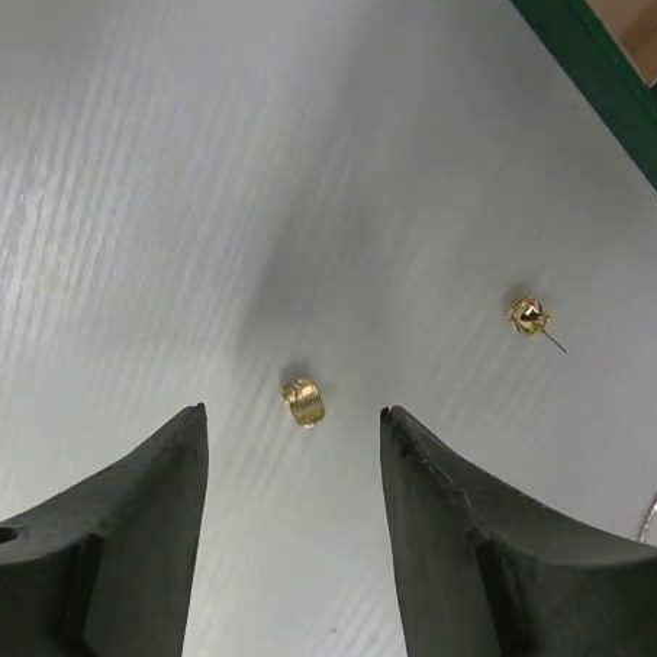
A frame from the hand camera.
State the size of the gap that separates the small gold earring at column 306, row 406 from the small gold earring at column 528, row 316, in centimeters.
Approximately 5.6 cm
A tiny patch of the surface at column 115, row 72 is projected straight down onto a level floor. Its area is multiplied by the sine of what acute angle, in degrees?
Approximately 90 deg
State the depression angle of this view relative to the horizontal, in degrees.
Approximately 68 deg
